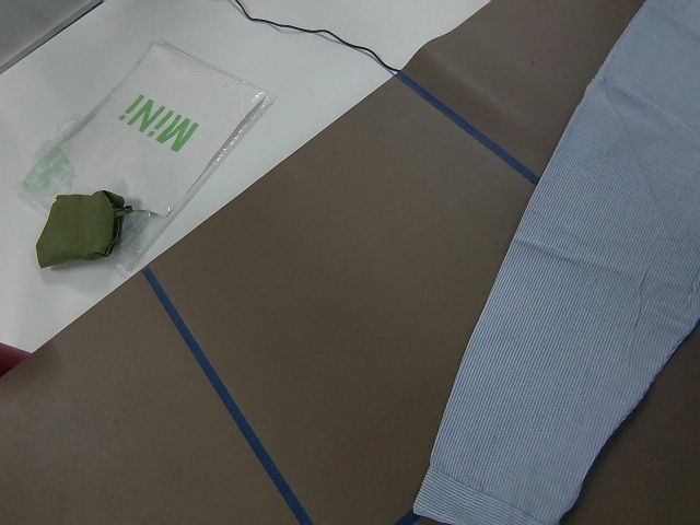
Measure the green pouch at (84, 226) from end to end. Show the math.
Physical size ≈ 12.3 cm
Opposite edges: (41, 232), (121, 221)
Size in pixels = √((121 - 41)² + (232 - 221)²) = 81 px
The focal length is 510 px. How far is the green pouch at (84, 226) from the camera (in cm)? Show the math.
Distance from the camera = focal length · physical size / size in pixels = 510 · 12.3 / 81 = 77.4 cm
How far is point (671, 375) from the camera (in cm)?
44.8
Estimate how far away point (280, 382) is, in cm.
51.8
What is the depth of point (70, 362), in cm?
57.6
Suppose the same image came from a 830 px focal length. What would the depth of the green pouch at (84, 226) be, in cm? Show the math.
Distance from the camera = focal length · physical size / size in pixels = 830 · 12.3 / 81 = 126.0 cm
